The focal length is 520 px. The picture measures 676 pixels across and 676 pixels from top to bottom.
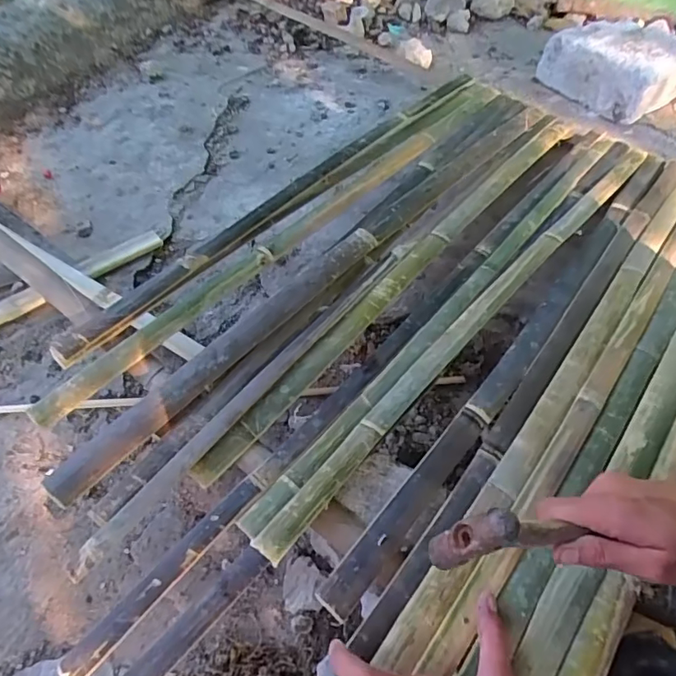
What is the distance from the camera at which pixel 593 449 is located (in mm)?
525

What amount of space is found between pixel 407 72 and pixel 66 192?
0.737 m

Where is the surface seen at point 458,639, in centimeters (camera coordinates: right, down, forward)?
(9.7, 24.1, 41.3)

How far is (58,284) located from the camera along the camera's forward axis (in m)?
0.632

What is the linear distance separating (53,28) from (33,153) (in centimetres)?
37.2

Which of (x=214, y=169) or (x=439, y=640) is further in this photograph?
(x=214, y=169)

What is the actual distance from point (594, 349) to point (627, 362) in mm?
39

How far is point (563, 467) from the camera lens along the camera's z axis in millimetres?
510

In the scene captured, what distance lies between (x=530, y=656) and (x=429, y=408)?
0.273 m

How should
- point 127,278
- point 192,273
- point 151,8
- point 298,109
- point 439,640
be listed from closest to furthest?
1. point 439,640
2. point 192,273
3. point 127,278
4. point 298,109
5. point 151,8

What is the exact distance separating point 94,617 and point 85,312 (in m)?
0.317

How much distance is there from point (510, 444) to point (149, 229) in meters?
0.634

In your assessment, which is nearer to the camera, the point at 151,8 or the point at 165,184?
the point at 165,184

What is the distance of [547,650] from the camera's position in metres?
0.416

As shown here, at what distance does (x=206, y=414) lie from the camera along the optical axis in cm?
51.8

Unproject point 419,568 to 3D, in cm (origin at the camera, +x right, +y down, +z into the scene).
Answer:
(7.2, 20.2, 45.1)

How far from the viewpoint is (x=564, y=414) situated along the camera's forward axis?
0.544 metres

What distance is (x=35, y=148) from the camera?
3.193ft

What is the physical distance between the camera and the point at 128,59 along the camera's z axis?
1199mm

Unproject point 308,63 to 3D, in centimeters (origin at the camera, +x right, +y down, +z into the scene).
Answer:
(-6.9, -64.7, 121.5)

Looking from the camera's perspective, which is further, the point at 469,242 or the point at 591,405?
the point at 469,242

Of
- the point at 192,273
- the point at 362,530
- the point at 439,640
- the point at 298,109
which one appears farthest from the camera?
the point at 298,109

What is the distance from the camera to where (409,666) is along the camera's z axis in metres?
0.400
